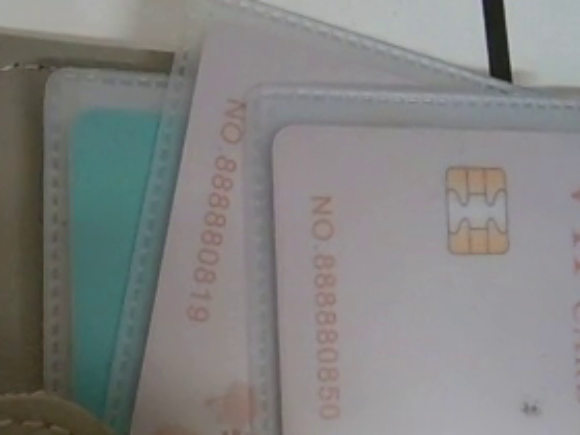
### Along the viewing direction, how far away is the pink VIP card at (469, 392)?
10.3 centimetres

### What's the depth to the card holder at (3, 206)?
9.5 centimetres

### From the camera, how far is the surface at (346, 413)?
9.7 centimetres

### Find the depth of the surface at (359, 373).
9.9 centimetres

